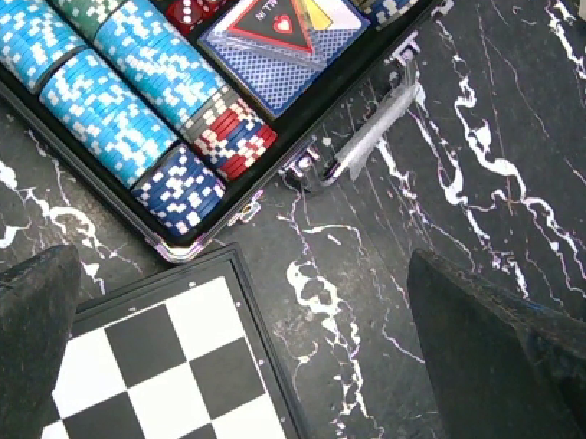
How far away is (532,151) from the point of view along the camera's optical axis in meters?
0.433

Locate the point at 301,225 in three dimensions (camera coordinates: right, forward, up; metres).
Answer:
(0.005, 0.365, -0.003)

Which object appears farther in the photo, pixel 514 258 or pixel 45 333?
pixel 514 258

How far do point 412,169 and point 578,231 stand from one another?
146mm

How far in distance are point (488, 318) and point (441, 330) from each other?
2.6cm

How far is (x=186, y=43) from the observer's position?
303 millimetres

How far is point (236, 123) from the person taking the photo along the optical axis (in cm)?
30.5

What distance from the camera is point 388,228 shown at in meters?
0.386

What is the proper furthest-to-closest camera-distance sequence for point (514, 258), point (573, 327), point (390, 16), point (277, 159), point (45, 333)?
point (514, 258) → point (390, 16) → point (277, 159) → point (45, 333) → point (573, 327)

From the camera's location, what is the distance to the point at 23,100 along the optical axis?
0.940ft

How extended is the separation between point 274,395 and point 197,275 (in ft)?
0.269

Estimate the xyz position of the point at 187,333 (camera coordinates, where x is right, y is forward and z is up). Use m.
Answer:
(-0.059, 0.313, -0.063)

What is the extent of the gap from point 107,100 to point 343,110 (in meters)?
0.164

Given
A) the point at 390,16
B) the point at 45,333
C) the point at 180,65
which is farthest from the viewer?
the point at 390,16

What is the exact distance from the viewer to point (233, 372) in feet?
1.051

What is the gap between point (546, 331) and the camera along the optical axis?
0.092m

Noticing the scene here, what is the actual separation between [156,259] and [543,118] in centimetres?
30.9

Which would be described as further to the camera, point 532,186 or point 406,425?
point 532,186

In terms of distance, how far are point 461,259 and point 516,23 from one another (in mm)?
191

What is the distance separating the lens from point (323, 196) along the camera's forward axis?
1.218 feet

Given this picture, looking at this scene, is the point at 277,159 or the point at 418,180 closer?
the point at 277,159

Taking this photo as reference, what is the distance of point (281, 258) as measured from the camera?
35.8cm

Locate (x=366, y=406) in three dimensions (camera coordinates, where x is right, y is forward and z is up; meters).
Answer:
(0.046, 0.369, -0.119)
